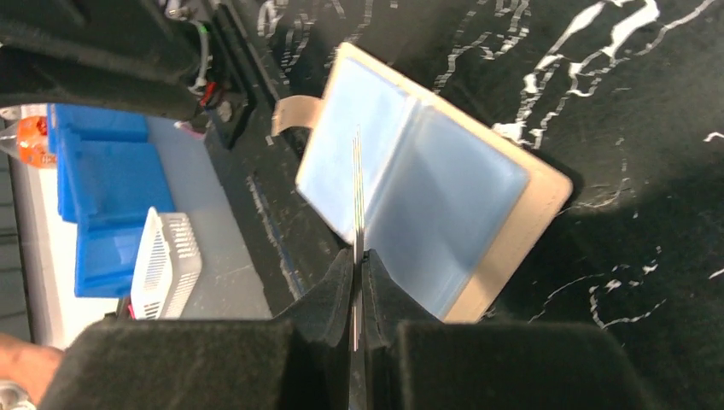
The spot at pixel (x=78, y=306) vs the spot at pixel (x=650, y=131), which is nearer the lens?
=> the spot at pixel (x=650, y=131)
Figure out the depth difference between the spot at pixel (x=25, y=194) and the closer spot at pixel (x=462, y=152)
=> around 175 centimeters
How far does the spot at pixel (x=8, y=208) lie from the point of view of this shot?
=> around 186 centimeters
From where this photo was taken, how far away is the spot at pixel (x=182, y=143)?
=> around 47 centimeters
